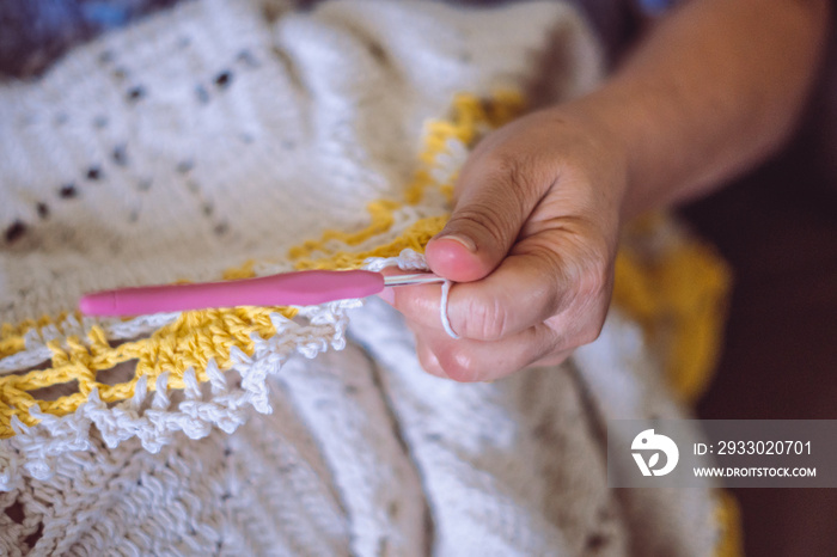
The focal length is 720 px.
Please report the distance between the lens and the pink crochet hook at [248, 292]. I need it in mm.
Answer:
Approximately 268 millimeters
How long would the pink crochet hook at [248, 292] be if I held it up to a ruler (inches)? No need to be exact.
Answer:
Approximately 5 inches
